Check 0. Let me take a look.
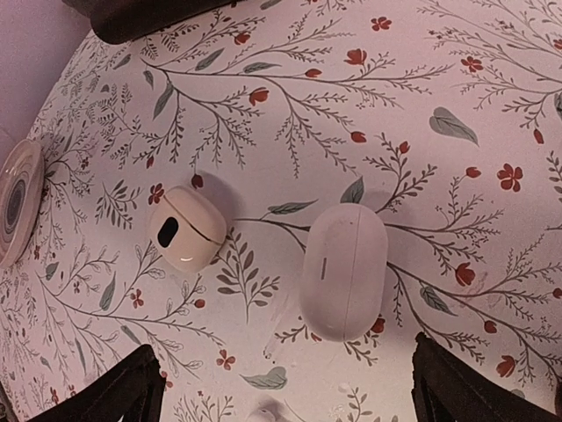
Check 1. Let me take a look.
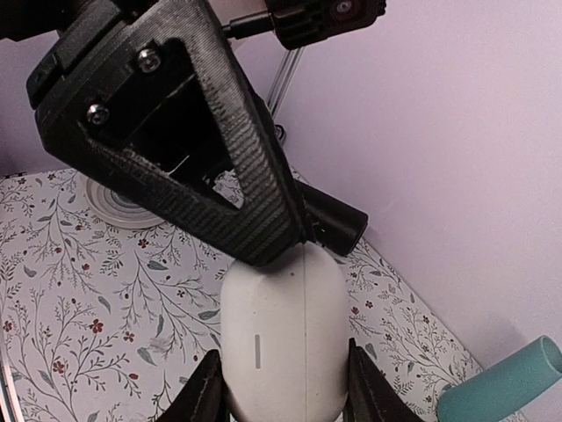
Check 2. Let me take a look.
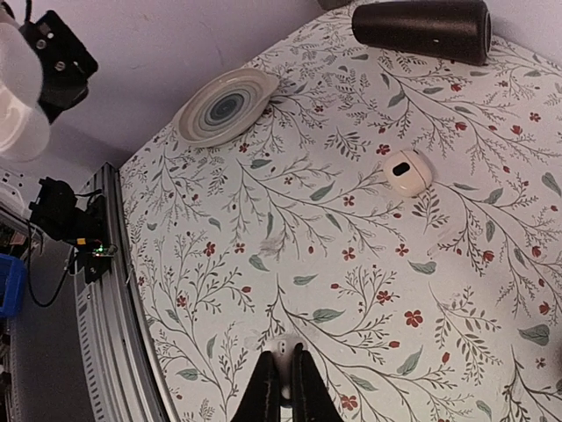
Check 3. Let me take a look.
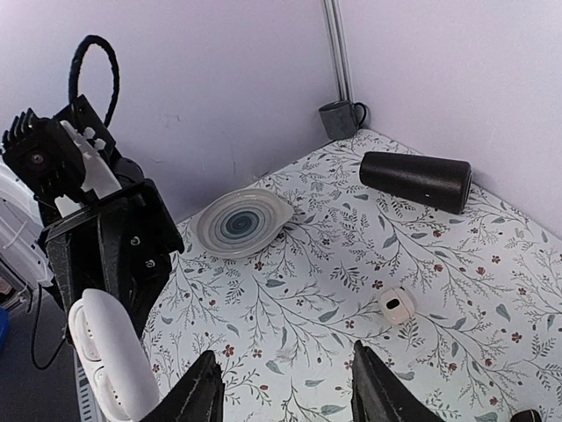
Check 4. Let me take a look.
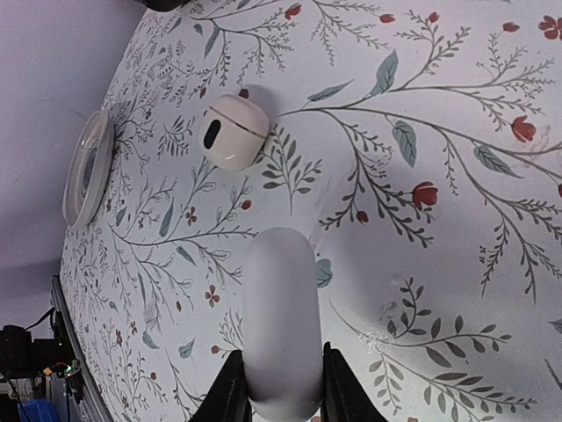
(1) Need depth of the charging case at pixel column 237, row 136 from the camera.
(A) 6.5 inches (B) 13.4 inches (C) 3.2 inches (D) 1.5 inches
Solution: A
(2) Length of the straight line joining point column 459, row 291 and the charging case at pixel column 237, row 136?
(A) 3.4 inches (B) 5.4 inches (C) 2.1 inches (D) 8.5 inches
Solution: B
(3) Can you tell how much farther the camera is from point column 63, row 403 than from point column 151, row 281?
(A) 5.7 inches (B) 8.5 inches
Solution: B
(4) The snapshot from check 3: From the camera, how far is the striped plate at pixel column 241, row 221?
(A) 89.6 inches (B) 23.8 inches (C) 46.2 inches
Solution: B
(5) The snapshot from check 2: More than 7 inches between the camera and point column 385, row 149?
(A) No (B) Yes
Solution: B
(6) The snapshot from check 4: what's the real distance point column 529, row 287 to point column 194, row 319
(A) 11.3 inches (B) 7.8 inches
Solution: B
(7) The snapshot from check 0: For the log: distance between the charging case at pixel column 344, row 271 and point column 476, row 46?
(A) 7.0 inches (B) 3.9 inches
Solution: A
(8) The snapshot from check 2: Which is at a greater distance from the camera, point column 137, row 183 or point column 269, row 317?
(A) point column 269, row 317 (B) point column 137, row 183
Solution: B
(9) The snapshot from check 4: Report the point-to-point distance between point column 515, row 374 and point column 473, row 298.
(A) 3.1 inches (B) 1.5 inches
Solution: B
